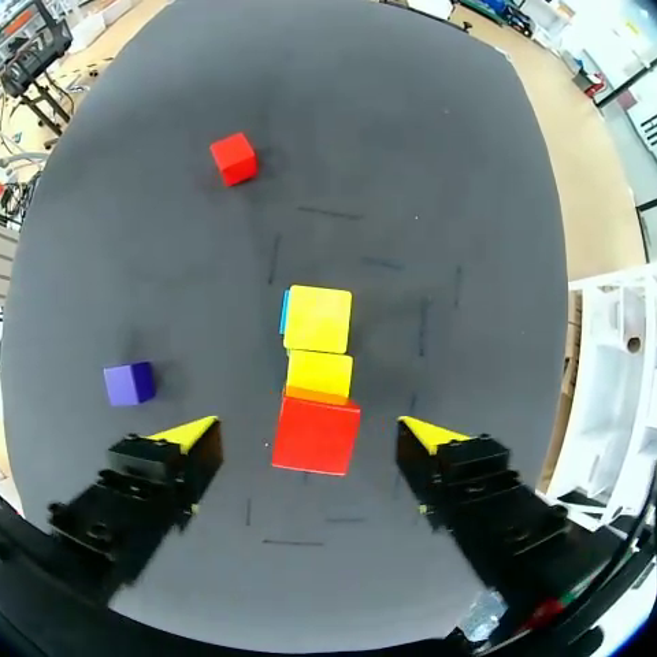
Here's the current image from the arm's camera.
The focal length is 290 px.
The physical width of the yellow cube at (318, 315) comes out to 30 millimetres.
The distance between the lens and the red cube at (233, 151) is 197 millimetres.
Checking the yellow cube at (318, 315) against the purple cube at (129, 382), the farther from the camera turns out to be the purple cube.
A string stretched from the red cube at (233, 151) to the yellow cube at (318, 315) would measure 162 millimetres.
